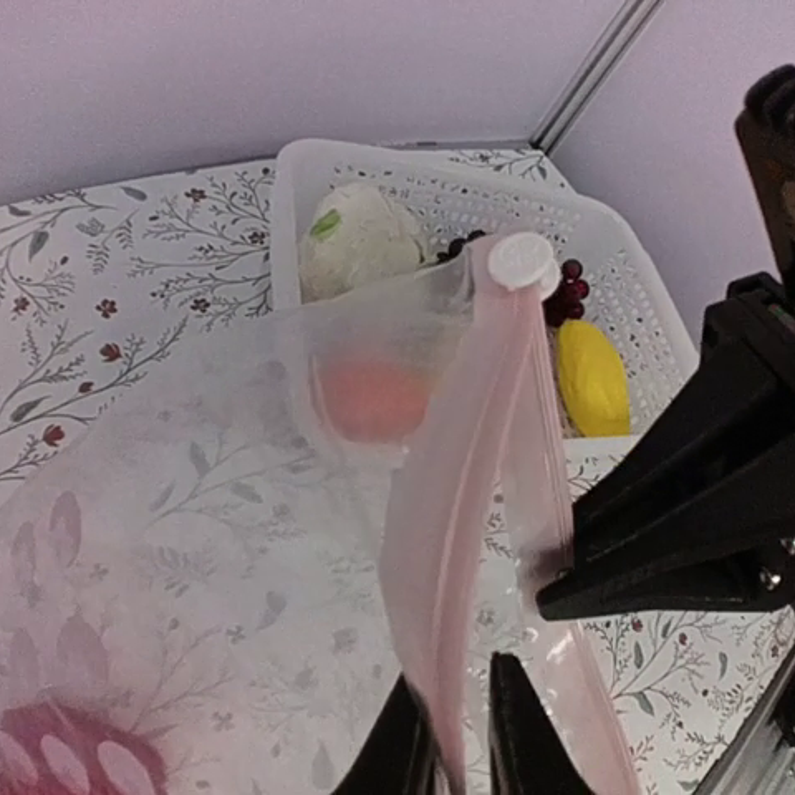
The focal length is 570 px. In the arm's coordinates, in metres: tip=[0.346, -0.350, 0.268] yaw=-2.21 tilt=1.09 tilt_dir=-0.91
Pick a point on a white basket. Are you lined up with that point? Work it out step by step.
White basket: pixel (454, 199)
Where the gripper would land, going straight down: (265, 693)
Offset right in the image ≈ 0.080 m
Offset up in the image ≈ 0.376 m
Image right, in the arm's axes = (cos(yaw), sin(yaw)) = (cos(-2.21), sin(-2.21)) = (-0.597, -0.803)
Image up, in the arm's axes = (-sin(yaw), cos(yaw)) = (0.803, -0.597)
Move = offset right × image right + offset up × image up = 0.080 × (-0.597, -0.803) + 0.376 × (0.803, -0.597) = (0.254, -0.289) m
Goal = tip + move = (0.346, -0.350) + (0.254, -0.289) = (0.600, -0.639) m
Distance to move = √(0.254² + (-0.289)²) = 0.385 m
Lined up (within 0.02 m)? 0.385 ≥ 0.02, so no
